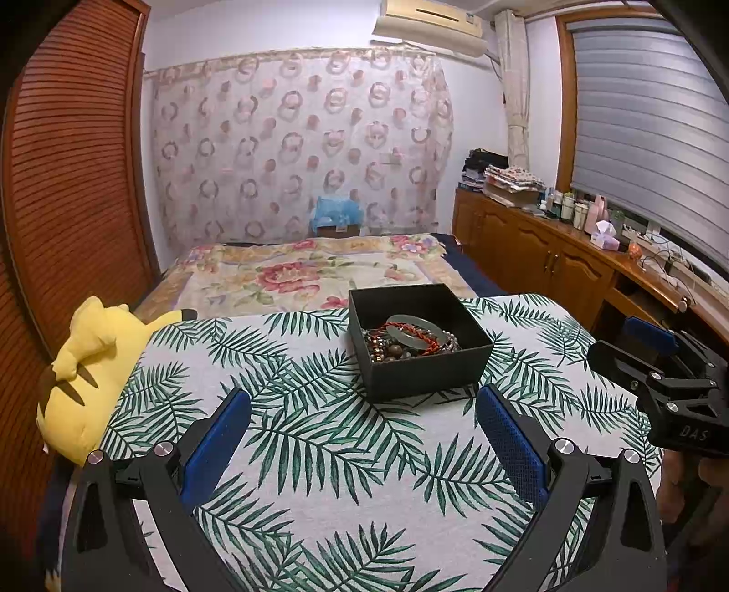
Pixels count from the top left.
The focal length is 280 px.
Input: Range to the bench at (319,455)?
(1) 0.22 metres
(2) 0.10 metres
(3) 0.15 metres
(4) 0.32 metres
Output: 1
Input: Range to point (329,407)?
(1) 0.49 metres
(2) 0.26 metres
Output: 2
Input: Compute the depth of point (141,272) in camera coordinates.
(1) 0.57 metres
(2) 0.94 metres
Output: 2
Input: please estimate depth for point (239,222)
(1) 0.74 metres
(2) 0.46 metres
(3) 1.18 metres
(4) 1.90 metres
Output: 4
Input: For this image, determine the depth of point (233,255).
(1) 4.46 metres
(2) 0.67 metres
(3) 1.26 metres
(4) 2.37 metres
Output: 3
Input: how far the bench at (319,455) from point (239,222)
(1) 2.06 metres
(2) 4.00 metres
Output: 1
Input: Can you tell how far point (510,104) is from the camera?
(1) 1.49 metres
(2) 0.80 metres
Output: 1
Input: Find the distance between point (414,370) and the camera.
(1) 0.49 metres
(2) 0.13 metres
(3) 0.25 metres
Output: 3
